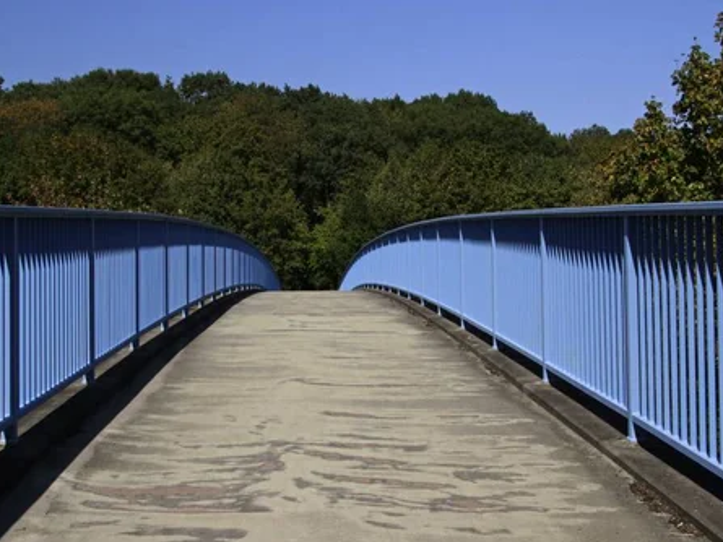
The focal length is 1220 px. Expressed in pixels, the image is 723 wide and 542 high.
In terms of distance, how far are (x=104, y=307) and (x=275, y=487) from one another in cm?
368

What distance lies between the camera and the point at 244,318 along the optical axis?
15.2 metres

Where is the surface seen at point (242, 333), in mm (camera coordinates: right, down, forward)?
(-1278, 674, 13048)

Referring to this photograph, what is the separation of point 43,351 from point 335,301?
1274 cm

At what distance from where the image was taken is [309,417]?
7.52m

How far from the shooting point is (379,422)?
736 centimetres

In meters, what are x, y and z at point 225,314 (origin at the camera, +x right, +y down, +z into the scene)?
(-1.81, 0.57, 16.08)

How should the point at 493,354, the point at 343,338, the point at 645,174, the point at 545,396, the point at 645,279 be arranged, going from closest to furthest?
the point at 645,279
the point at 545,396
the point at 493,354
the point at 343,338
the point at 645,174

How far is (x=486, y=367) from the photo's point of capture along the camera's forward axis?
32.7 feet

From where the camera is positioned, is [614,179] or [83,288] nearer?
[83,288]

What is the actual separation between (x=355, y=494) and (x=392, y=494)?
0.17m

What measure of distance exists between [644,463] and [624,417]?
3.77ft

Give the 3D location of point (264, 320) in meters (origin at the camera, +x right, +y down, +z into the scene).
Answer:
(-1.20, 0.61, 14.91)

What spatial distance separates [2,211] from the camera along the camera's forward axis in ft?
19.4

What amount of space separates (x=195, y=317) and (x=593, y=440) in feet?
28.7

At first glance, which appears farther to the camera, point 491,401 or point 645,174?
point 645,174

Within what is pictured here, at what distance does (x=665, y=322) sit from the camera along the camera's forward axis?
5.73 meters

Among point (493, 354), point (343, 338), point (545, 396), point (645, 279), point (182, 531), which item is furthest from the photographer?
point (343, 338)

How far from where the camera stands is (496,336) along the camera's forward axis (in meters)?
10.4

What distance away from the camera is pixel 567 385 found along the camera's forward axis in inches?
329

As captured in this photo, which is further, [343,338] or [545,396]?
[343,338]

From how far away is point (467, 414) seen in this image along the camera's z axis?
7.67 metres

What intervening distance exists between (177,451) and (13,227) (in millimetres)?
1465
